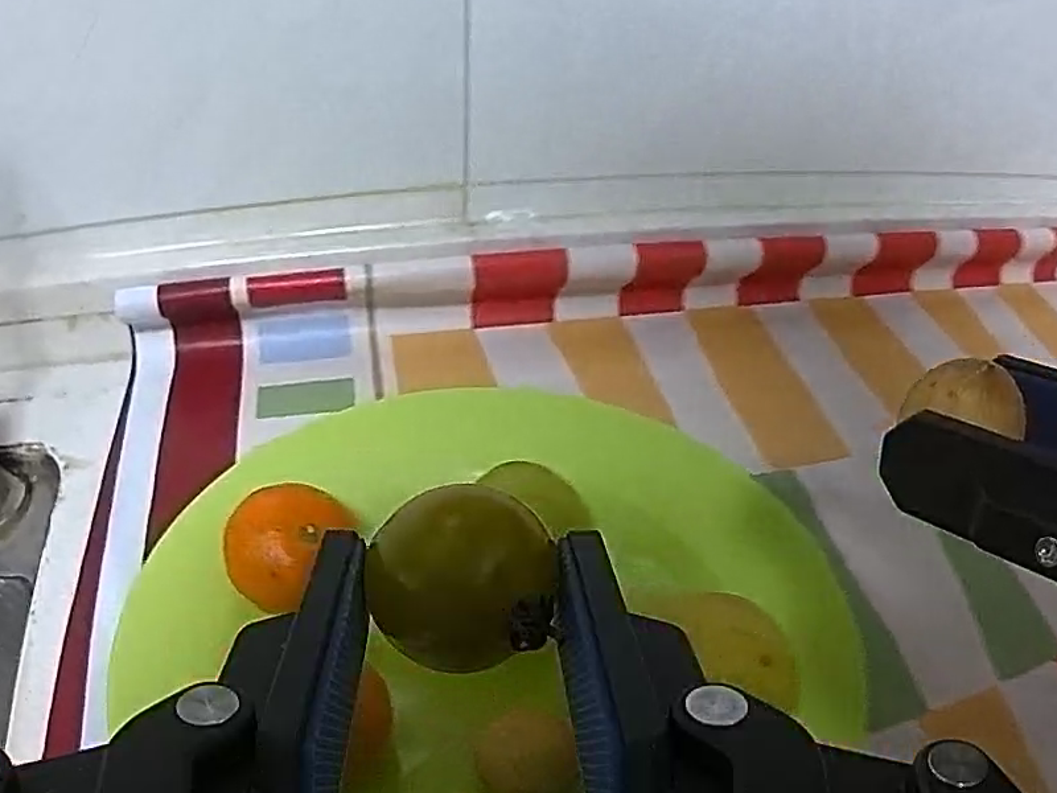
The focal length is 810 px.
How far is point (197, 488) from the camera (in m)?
0.29
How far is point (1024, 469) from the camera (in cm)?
10.1
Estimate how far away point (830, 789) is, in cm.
6.7
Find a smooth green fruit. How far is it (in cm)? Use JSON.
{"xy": [461, 574], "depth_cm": 10.9}
